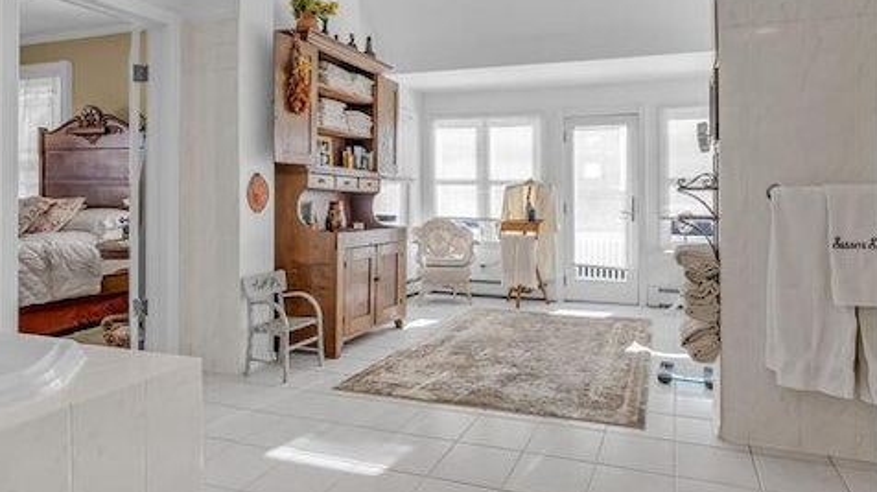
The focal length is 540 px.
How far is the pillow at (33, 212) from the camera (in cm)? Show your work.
Edges: (30, 196), (30, 232)
Actual size ≈ 28.5 cm
Size in the image = 232 - 196 = 36 px
Distance = focal length * actual size / size in the image = 540 * 28.5 / 36 = 427.5 cm
